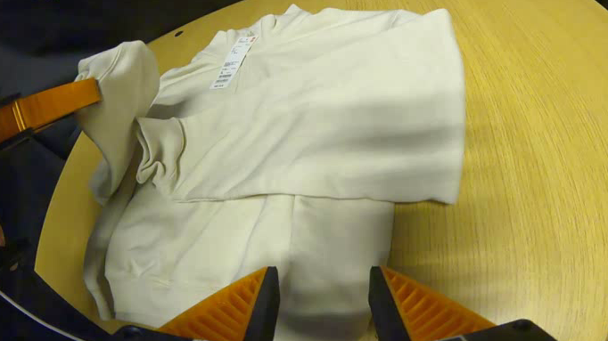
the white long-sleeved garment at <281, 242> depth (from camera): 0.202 meters
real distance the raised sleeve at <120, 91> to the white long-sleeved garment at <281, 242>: 0.247 meters
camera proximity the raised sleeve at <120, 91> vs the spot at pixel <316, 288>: the spot at pixel <316, 288>
